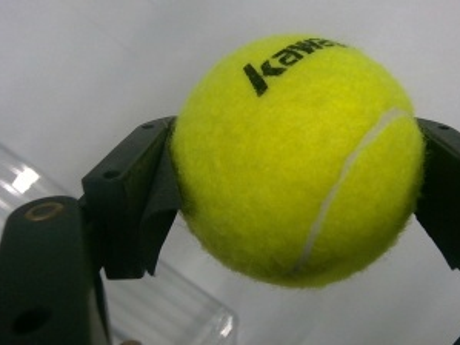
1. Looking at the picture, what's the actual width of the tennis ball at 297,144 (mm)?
Something like 58mm.
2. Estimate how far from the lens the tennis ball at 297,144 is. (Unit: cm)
The tennis ball at 297,144 sits about 6.0cm away.
